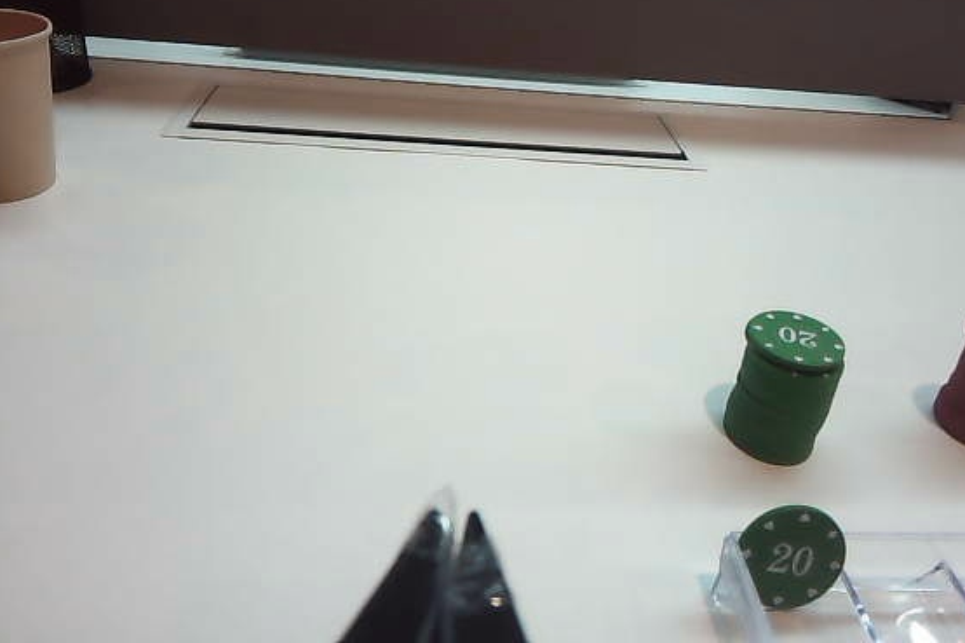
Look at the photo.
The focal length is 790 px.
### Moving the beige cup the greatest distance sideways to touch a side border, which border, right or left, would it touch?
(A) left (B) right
(B) right

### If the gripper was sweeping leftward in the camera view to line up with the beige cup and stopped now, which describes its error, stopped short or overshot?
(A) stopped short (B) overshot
(A) stopped short

